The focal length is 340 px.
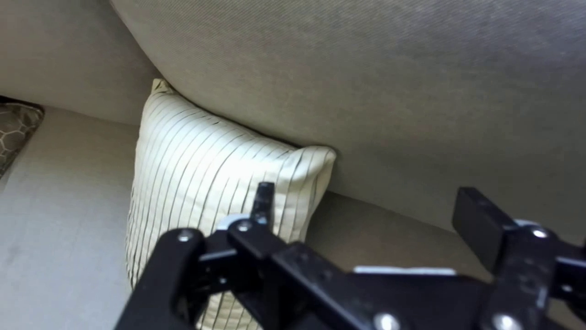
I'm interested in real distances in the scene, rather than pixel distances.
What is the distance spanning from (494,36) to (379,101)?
0.304 ft

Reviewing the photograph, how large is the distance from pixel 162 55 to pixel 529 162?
337 mm

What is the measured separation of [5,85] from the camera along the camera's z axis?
1.932 feet

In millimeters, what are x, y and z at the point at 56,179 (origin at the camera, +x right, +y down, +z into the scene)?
(-536, 33, 751)

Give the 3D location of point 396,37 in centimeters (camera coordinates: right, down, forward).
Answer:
(6.1, -7.8, 20.5)

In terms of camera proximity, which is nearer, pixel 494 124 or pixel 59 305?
pixel 494 124

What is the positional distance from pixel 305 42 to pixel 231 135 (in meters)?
0.163

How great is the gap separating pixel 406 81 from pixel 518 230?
0.455ft

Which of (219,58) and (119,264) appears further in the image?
(119,264)

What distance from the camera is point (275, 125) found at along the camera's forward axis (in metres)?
0.357

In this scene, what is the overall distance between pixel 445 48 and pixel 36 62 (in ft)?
1.748

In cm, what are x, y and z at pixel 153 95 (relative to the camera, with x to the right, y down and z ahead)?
(-18.0, -8.8, 42.5)

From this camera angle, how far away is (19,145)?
81.0 centimetres

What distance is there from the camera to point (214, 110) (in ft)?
1.284

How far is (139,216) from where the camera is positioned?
1.308 feet

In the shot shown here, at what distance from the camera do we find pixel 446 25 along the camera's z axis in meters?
0.185

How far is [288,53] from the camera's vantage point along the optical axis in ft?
0.841

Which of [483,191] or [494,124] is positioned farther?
[483,191]

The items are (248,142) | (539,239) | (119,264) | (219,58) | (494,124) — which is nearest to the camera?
(539,239)

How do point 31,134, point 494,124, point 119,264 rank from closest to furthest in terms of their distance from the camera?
point 494,124
point 119,264
point 31,134

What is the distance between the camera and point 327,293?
0.078 metres

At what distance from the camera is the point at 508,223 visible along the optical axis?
12.6 cm
